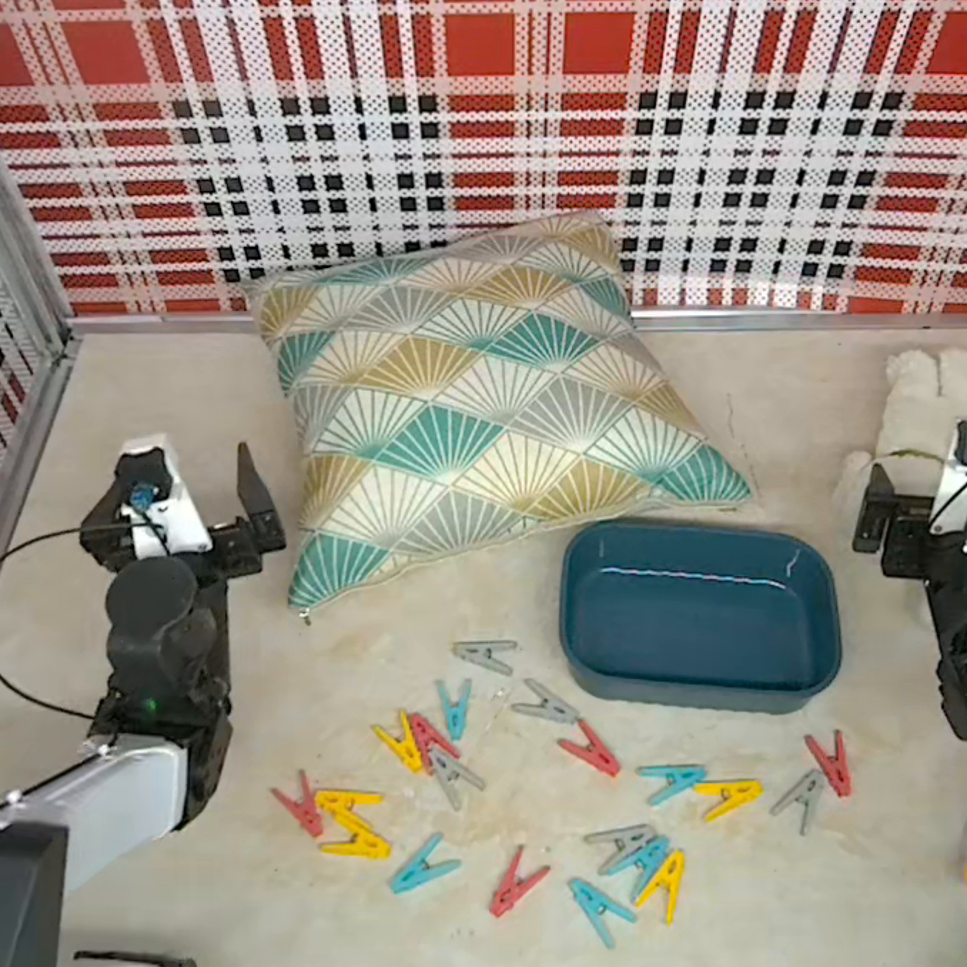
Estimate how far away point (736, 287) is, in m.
1.28
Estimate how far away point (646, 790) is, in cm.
88.8
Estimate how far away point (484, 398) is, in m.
0.96
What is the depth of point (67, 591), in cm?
103.1
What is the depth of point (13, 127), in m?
1.08
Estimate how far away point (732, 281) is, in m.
1.28
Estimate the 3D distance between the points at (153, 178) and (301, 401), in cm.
34.7
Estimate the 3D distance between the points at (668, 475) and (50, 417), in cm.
69.8
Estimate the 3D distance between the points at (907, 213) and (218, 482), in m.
0.82
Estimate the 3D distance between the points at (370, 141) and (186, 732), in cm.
66.3
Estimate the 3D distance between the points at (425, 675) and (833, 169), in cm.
69.7
